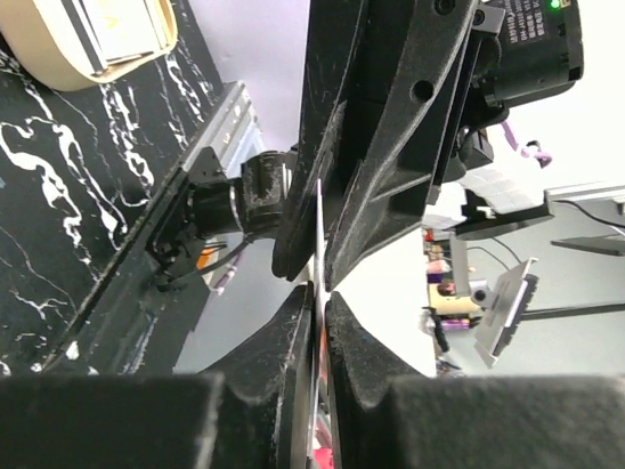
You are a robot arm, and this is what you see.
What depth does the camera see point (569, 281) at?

2852 mm

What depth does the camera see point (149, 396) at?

34 mm

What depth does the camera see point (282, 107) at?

745 mm

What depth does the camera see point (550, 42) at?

221 mm

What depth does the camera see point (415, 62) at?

168 mm

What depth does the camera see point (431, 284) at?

3259 mm

